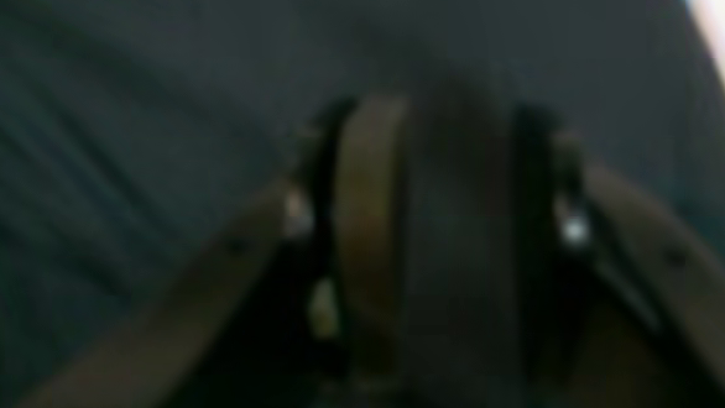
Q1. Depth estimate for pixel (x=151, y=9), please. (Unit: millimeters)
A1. around 257 millimetres

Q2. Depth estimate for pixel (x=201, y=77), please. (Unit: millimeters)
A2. around 248 millimetres

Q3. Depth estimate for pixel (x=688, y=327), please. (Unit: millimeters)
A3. around 66 millimetres

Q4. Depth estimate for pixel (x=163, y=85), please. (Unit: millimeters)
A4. around 255 millimetres

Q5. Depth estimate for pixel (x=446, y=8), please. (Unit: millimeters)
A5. around 201 millimetres

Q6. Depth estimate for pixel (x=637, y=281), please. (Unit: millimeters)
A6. around 75 millimetres

